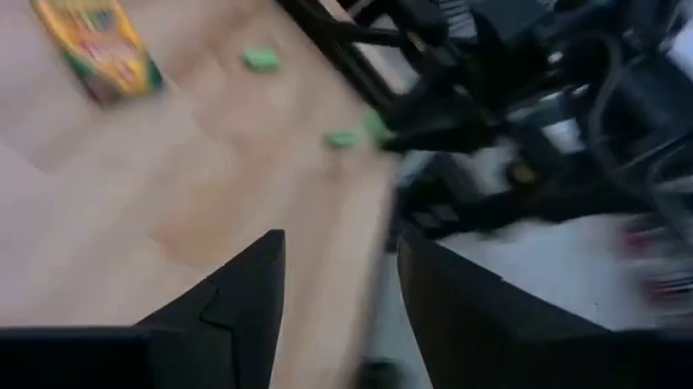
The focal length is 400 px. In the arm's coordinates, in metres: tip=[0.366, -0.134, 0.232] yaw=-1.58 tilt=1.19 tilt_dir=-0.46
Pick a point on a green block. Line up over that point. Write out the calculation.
Green block: at (260, 57)
Spot straight below the gripper: (48, 362)
Gap right in the image: about 0.102 m
Gap up in the image: about 0.356 m
Image right, in the arm's axes = (cos(yaw), sin(yaw)) = (cos(-1.58), sin(-1.58)) = (-0.009, -1.000)
Image up, in the arm's axes = (-sin(yaw), cos(yaw)) = (1.000, -0.009)
Move = gap right * image right + gap up * image up = 0.102 * (-0.009, -1.000) + 0.356 * (1.000, -0.009) = (0.355, -0.105) m
Target = tip + move = (0.366, -0.134) + (0.355, -0.105) = (0.721, -0.239) m
Length of the move = sqrt(0.355^2 + (-0.105)^2) = 0.370 m
Lined up already (within 0.02 m)? 0.370 >= 0.02, so no
